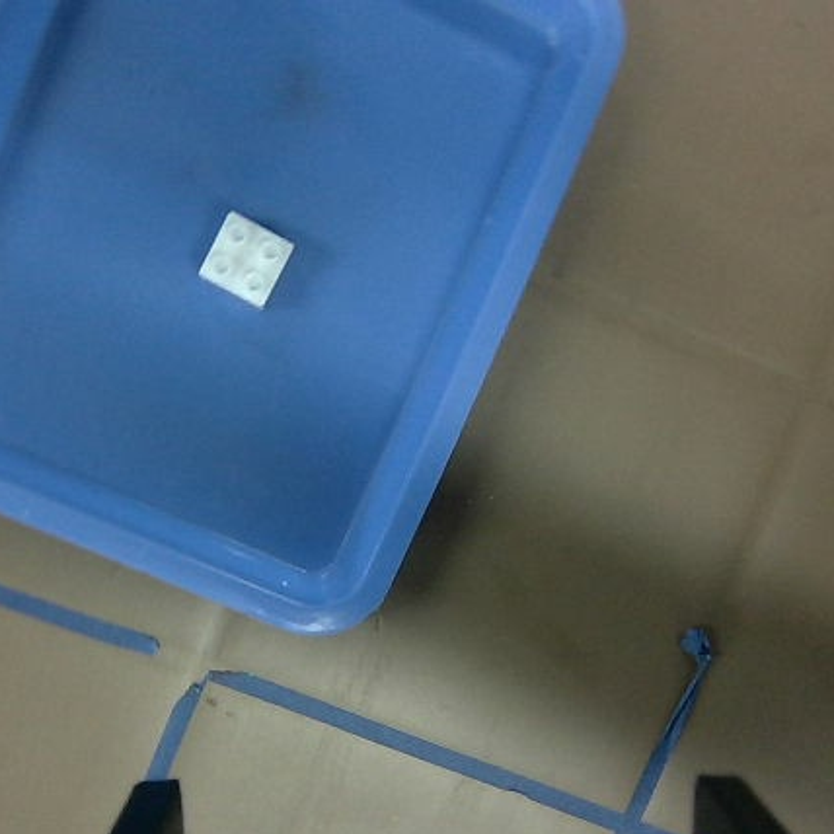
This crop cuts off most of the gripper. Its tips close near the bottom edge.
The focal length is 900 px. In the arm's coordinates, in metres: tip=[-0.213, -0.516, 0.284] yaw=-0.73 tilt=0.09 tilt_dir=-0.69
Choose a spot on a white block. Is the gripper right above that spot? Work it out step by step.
White block: pixel (244, 262)
Going straight down, the gripper lands at: (346, 530)
Error right in the picture ≈ -0.047 m
Error up in the picture ≈ 0.127 m
Picture right, in the arm's axes = (cos(yaw), sin(yaw)) = (cos(-0.73), sin(-0.73)) = (0.745, -0.667)
Picture up, in the arm's axes = (-sin(yaw), cos(yaw)) = (0.667, 0.745)
Move = error right × picture right + error up × picture up = -0.047 × (0.745, -0.667) + 0.127 × (0.667, 0.745) = (0.050, 0.126) m
Target = tip + move = (-0.213, -0.516) + (0.050, 0.126) = (-0.163, -0.390) m
Distance to move = √(0.050² + 0.126²) = 0.136 m
Lined up (within 0.02 m)? 0.136 ≥ 0.02, so no
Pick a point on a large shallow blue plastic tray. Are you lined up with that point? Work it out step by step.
Large shallow blue plastic tray: pixel (32, 355)
Going straight down, the gripper lands at: (346, 530)
Error right in the picture ≈ -0.146 m
Error up in the picture ≈ 0.085 m
Picture right, in the arm's axes = (cos(yaw), sin(yaw)) = (cos(-0.73), sin(-0.73)) = (0.745, -0.667)
Picture up, in the arm's axes = (-sin(yaw), cos(yaw)) = (0.667, 0.745)
Move = error right × picture right + error up × picture up = -0.146 × (0.745, -0.667) + 0.085 × (0.667, 0.745) = (-0.052, 0.161) m
Target = tip + move = (-0.213, -0.516) + (-0.052, 0.161) = (-0.265, -0.355) m
Distance to move = √((-0.052)² + 0.161²) = 0.169 m
Lined up (within 0.02 m)? 0.169 ≥ 0.02, so no
